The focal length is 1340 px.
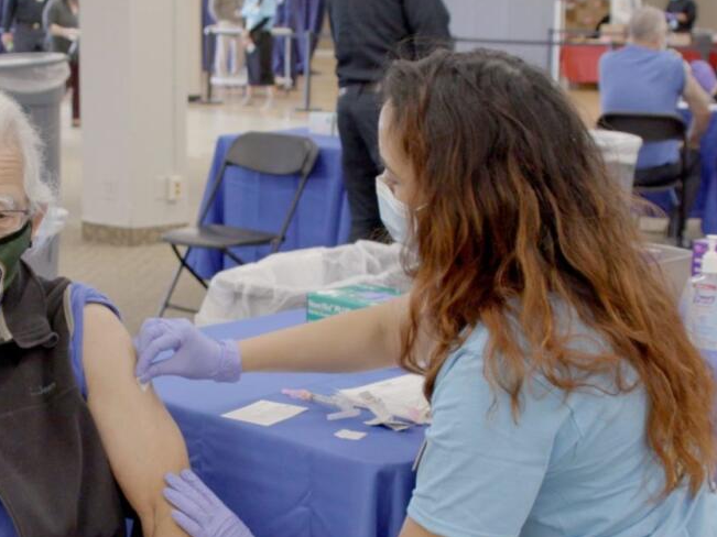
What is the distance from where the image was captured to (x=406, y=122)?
4.73 ft

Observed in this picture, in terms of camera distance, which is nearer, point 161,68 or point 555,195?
point 555,195

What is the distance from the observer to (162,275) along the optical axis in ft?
19.6

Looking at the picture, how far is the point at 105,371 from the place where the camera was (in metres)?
1.73

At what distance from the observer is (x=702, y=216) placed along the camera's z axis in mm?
6550

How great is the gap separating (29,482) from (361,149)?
3336 mm

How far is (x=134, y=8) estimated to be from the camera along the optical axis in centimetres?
644

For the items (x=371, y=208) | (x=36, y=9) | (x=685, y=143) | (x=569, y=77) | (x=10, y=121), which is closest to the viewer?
(x=10, y=121)

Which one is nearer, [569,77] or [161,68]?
[161,68]

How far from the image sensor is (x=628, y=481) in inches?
57.2

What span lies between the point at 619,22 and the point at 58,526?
47.3 ft

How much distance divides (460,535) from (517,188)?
36cm

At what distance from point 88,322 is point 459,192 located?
0.60m

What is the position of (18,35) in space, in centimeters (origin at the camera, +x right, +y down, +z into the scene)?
(-303, -208, 1182)

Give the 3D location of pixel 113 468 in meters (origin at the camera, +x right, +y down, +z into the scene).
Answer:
(-0.32, 0.26, 1.72)

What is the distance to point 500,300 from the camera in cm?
141

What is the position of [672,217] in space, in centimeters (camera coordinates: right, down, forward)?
(146, -24, 644)

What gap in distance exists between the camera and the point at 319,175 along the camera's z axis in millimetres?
5359

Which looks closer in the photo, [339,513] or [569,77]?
[339,513]

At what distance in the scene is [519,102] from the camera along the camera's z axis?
1412 millimetres

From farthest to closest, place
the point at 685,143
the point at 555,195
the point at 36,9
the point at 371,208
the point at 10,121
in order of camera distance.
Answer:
the point at 36,9, the point at 685,143, the point at 371,208, the point at 10,121, the point at 555,195

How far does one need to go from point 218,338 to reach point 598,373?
3.10 feet

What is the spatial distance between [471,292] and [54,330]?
59 cm
